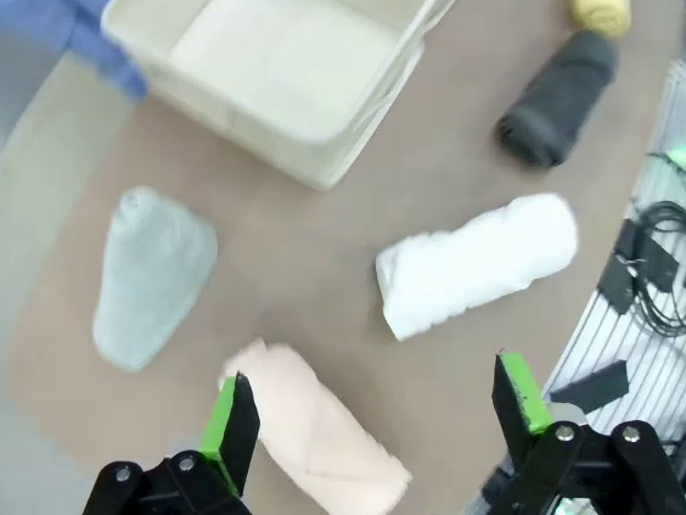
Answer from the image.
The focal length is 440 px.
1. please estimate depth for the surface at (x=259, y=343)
42.9 cm
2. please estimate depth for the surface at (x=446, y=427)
46.8 cm
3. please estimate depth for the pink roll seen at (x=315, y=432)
39.5 cm
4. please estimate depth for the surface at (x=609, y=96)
50.1 cm
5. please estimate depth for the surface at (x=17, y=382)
45.0 cm
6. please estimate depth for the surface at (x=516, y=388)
11.8 cm
